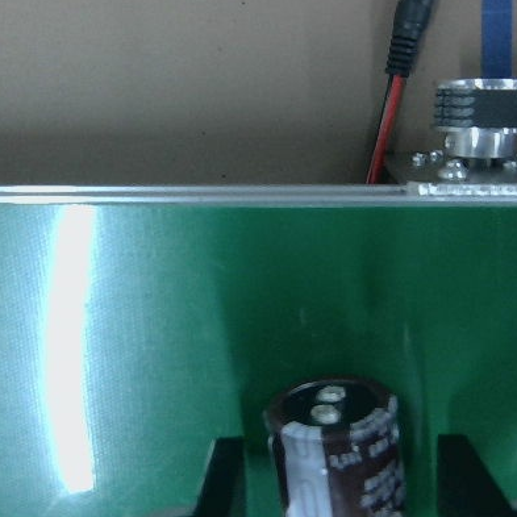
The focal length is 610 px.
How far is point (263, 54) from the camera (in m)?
0.200
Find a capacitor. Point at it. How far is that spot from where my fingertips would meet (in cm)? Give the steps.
Where the fingertips would meet: at (339, 469), depth ≈ 16.0 cm
Capacitor: at (333, 428), depth ≈ 13.3 cm
Ahead = object depth - fingertip depth = 13.3 - 16.0 = -2.7 cm
Right of the fingertips ≈ -0.3 cm
Down from the fingertips ≈ -1.9 cm
Total distance = √(ahead² + right² + down²) = √((-2.7)² + (-0.3)² + (-1.9)²) = 3.3 cm
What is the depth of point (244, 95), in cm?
20.3
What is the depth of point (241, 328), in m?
0.152
